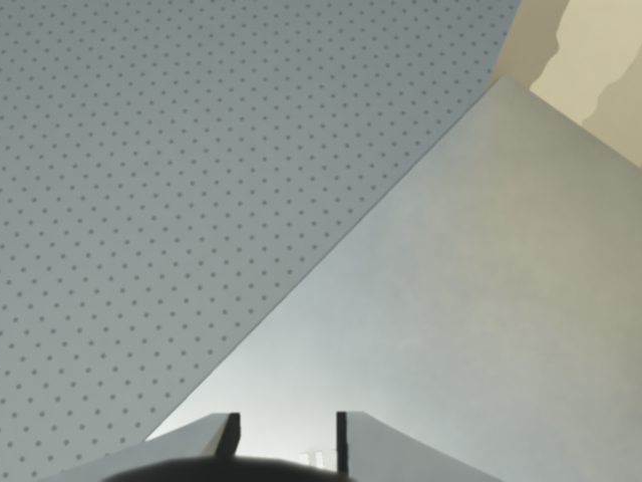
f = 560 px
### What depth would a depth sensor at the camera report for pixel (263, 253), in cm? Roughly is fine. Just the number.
141

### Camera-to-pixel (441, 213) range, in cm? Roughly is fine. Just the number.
45

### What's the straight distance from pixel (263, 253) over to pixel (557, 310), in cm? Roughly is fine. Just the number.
104

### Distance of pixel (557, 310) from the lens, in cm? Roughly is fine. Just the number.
42

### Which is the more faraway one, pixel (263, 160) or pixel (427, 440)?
pixel (263, 160)

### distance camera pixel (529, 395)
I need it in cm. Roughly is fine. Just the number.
40

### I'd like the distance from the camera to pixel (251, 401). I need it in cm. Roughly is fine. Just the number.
40

